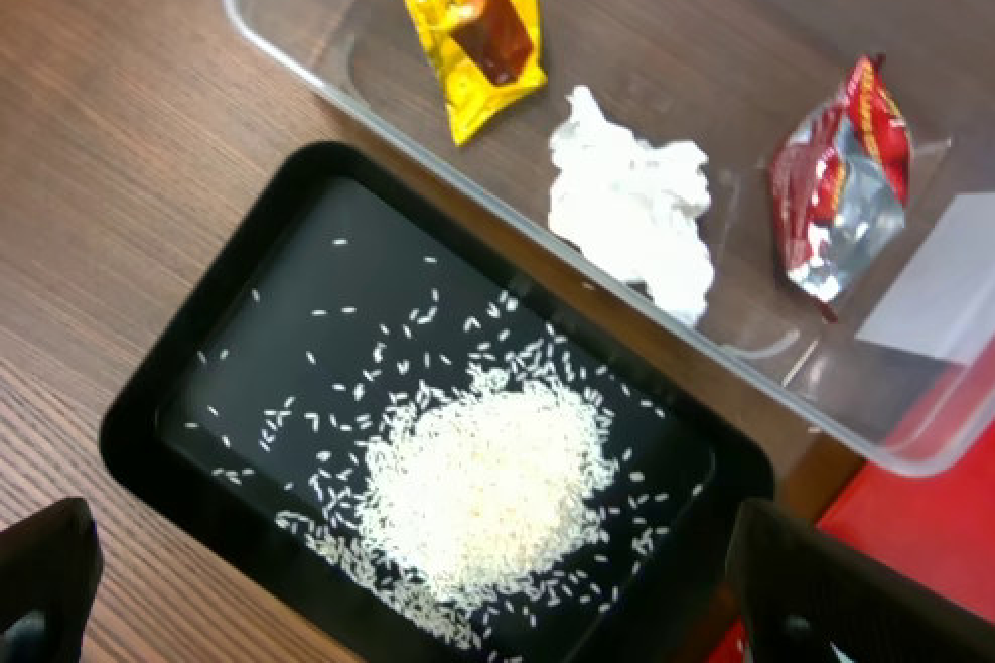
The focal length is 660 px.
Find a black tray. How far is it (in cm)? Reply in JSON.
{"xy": [341, 246], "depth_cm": 33.1}
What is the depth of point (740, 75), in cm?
32.7
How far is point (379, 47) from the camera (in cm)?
32.9
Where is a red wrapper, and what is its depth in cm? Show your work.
Location: (842, 162)
Opposite edges: (790, 135), (903, 225)
Span in pixels = √((903 − 790)² + (225 − 135)²) = 144 px
Actual span ≈ 6.2 cm
Distance from the camera = focal length × actual span / span in pixels = 660 × 6.2 / 144 = 28.4 cm
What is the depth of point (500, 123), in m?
0.329
